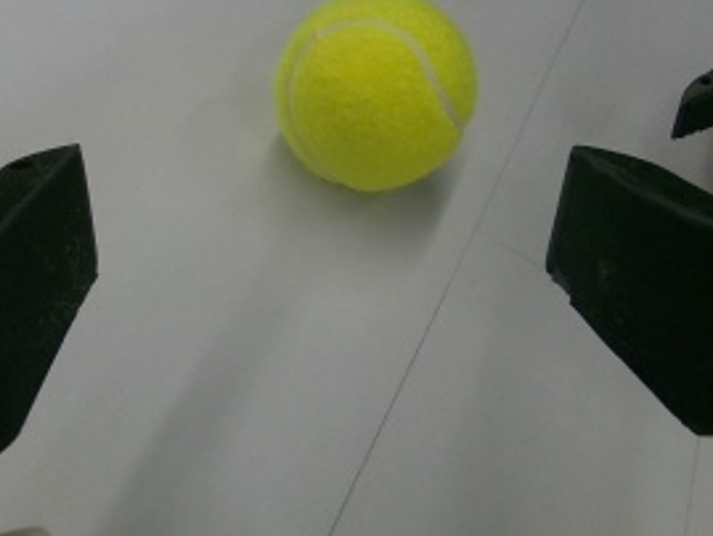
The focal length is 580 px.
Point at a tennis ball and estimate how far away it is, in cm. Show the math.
Position in the image: (377, 75)
Endpoints: (276, 90), (475, 90)
Span in the image = 475 - 276 = 199 px
Real span ≈ 6.3 cm
Depth = focal length · real span / span in the image = 580 · 6.3 / 199 = 18.4 cm
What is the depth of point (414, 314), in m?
0.193
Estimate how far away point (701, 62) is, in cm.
29.4
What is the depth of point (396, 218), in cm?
21.2
